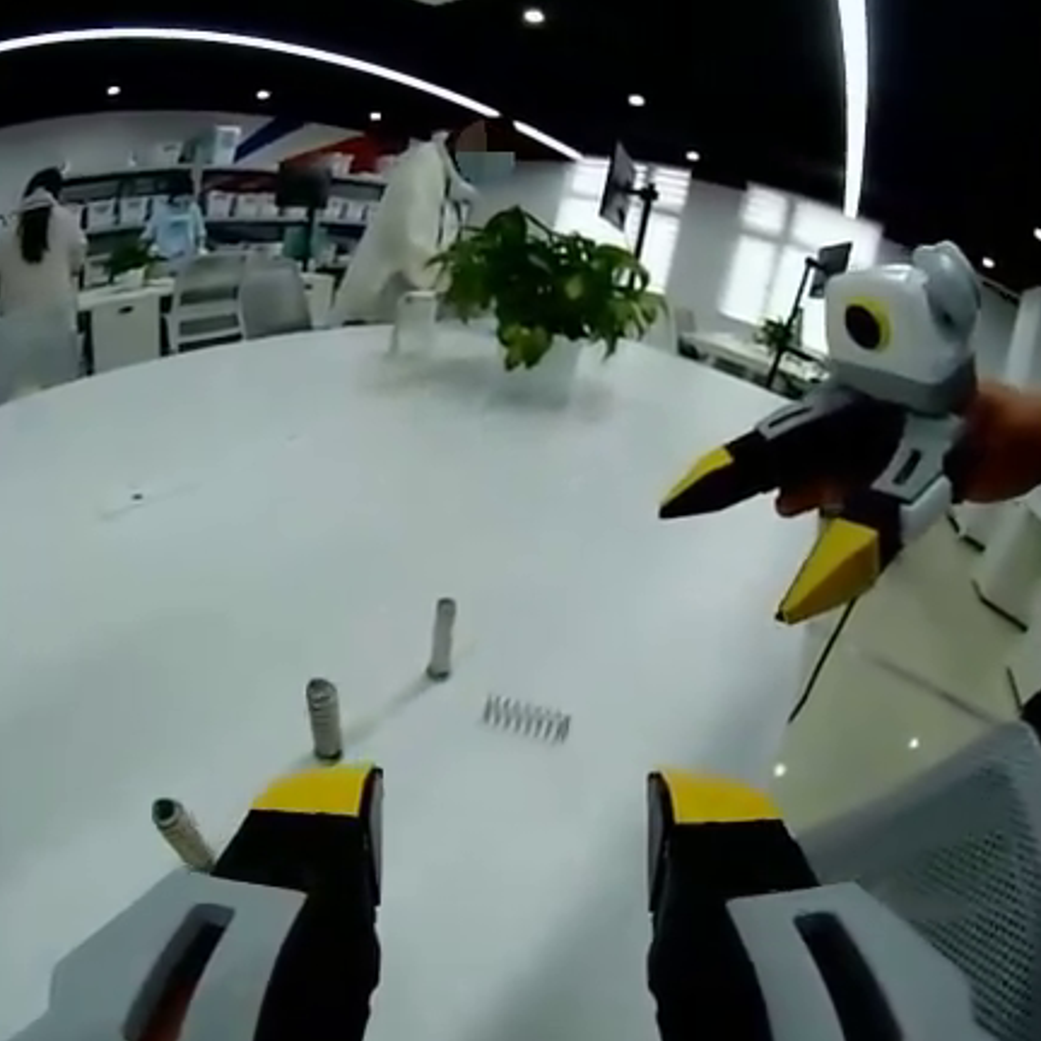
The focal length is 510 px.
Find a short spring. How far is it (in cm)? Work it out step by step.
Pixel: (519, 716)
Edges: (484, 706), (567, 731)
Span in the image = √((567 - 484)² + (731 - 706)²) = 87 px
Physical span ≈ 5.3 cm
Distance = focal length × physical span / span in the image = 510 × 5.3 / 87 = 31.1 cm
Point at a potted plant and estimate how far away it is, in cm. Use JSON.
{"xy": [562, 290], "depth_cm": 71.6}
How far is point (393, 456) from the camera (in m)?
0.57
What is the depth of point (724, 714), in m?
0.32
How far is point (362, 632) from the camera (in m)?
0.33
